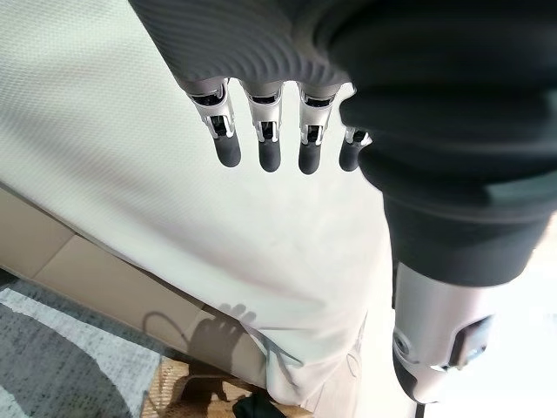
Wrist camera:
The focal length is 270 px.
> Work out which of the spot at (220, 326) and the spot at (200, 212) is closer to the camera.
The spot at (200, 212) is closest.
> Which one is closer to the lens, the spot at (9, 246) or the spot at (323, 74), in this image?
The spot at (323, 74) is closer to the camera.
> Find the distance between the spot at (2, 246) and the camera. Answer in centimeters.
It's about 31.1 cm away.
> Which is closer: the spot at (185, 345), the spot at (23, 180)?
Going with the spot at (23, 180).
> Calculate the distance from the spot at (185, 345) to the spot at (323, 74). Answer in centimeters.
I get 47.5 cm.
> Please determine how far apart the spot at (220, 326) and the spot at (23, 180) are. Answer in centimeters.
approx 33.2 cm
